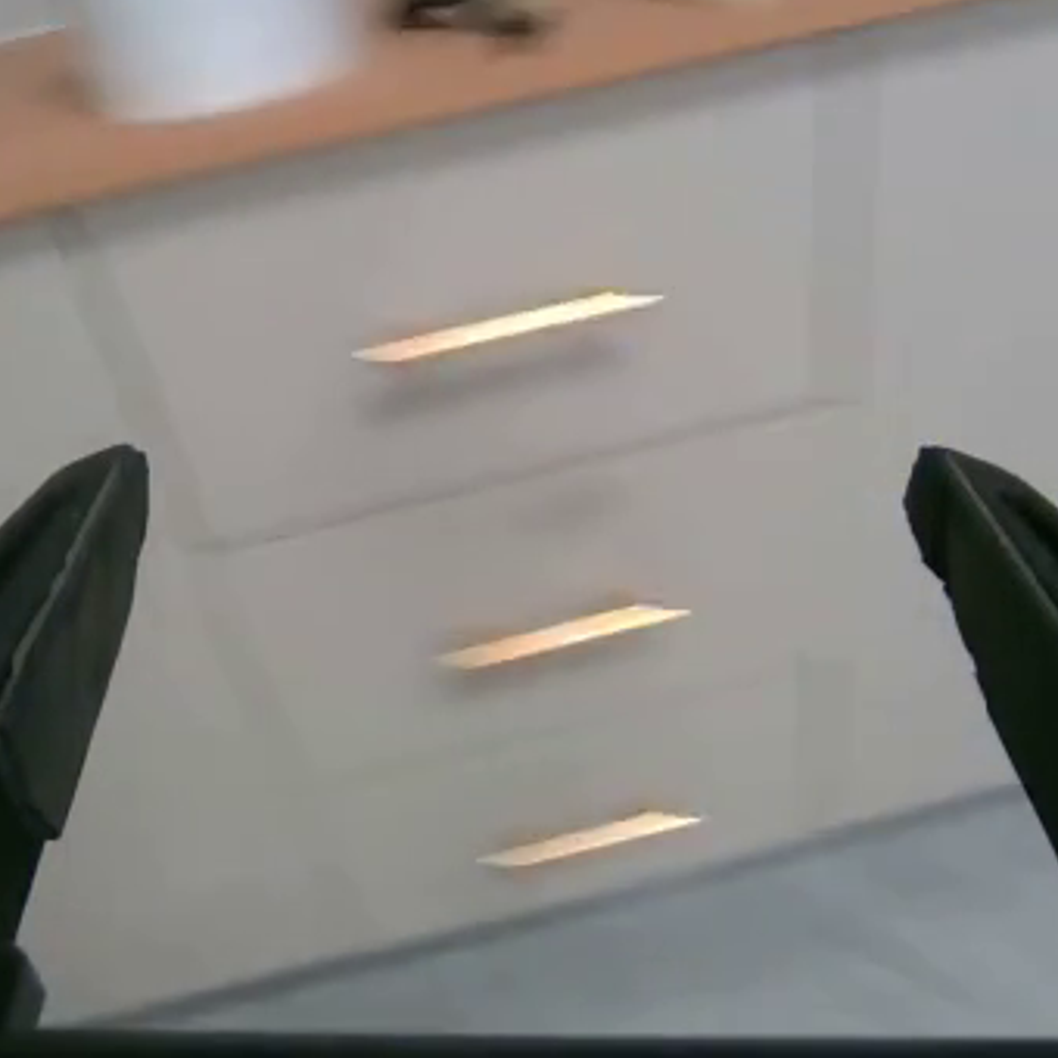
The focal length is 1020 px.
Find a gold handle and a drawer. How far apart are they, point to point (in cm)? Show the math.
Gold handle: at (418, 346), depth ≈ 54.9 cm
Drawer: at (701, 527), depth ≈ 67.1 cm
Offset in the image plane ≈ 20.8 cm
Depth offset = 67.1 − 54.9 = 12.2 cm
Distance = √(offset in the image plane² + depth offset²) = √(20.8² + 12.2²) = 24.1 cm
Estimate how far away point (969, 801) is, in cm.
96.7
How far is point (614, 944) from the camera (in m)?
0.902
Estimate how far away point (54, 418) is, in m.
0.542
